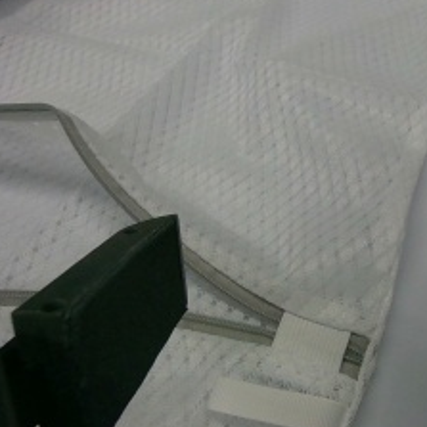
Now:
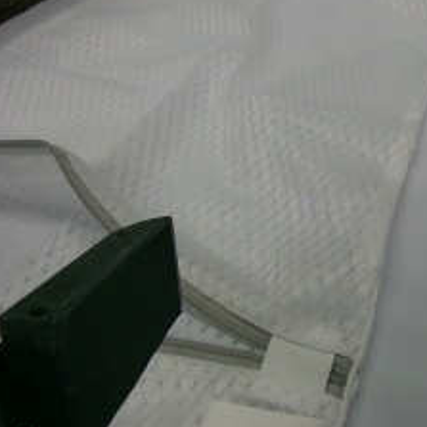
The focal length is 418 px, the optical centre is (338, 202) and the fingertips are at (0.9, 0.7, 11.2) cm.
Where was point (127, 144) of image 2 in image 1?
[137, 111]
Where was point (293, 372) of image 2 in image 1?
[307, 350]
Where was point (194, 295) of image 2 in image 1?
[204, 268]
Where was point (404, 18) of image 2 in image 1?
out of view
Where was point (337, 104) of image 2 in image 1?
[357, 71]
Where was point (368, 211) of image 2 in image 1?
[388, 183]
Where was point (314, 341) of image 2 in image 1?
[329, 319]
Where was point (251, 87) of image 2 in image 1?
[266, 53]
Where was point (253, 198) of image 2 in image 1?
[267, 168]
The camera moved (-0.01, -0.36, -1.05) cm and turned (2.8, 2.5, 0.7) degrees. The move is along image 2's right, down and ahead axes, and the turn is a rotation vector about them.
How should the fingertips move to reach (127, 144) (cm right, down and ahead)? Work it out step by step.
Match in image 1: (137, 111)
Lens distortion: small, but the parallax is too slight for a reliable depth
Depth by eye ≈ 22.0 cm
Right of the camera = (x - centre x) × depth / focal length = (127 - 338) × 22.0 / 418 = -11.1 cm
Down from the camera = (y - centre y) × depth / focal length = (144 - 202) × 22.0 / 418 = -3.1 cm
Offset = (right, down, depth) - fingertips = (-11.1, -3.1, 22.0) - (0.9, 0.7, 11.2) = (-12.0, -3.8, 10.8) cm
Between the fingers? no
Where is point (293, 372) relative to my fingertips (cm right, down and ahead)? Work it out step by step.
Match in image 1: (307, 350)
Lens distortion: small
Corrected for the turn = (307, 350) rotated by (-2.8, -2.5, -0.7) degrees = (290, 375)
Parallax in x = 290 - 293 = -3 px, too small to triangulate
Depth by eye ≈ 14.5 cm
Right of the camera = (x - centre x) × depth / focal length = (293 - 338) × 14.5 / 418 = -1.6 cm
Down from the camera = (y - centre y) × depth / focal length = (372 - 202) × 14.5 / 418 = 5.9 cm
Offset = (right, down, depth) - fingertips = (-1.6, 5.9, 14.5) - (0.9, 0.7, 11.2) = (-2.5, 5.2, 3.3) cm
Between the fingers? no
